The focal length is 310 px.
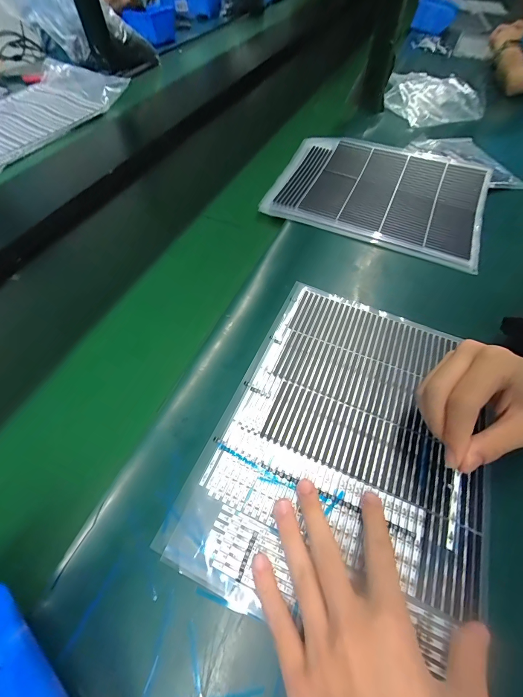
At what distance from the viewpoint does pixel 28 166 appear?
23.22 inches

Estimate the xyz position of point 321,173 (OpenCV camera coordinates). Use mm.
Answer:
(101, -298, 522)

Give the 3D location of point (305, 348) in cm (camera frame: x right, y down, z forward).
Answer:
(4.8, 0.0, 33.5)

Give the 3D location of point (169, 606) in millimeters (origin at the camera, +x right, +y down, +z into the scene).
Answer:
(-65, 182, 216)

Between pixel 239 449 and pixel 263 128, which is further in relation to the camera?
pixel 263 128

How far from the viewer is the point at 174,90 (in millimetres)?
1076

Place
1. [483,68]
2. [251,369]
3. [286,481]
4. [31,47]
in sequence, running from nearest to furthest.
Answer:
[286,481]
[251,369]
[483,68]
[31,47]

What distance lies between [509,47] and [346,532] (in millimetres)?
1309

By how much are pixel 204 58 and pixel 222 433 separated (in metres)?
1.55

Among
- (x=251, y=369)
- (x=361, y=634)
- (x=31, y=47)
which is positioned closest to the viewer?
(x=361, y=634)

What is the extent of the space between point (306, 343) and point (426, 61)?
1.21 metres

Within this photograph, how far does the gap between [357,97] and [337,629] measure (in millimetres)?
949

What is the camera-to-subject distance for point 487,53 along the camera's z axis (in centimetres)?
92.0

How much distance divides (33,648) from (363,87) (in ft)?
3.23

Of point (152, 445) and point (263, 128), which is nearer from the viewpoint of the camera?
point (152, 445)

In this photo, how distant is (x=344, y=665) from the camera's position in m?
0.16

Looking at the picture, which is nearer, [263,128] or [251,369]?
[251,369]

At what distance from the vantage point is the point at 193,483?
0.849 feet

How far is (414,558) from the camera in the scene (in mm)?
234

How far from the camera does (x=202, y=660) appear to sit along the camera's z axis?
202 millimetres

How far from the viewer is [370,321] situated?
35.7cm

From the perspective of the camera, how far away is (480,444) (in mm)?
220

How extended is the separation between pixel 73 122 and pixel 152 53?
408 millimetres
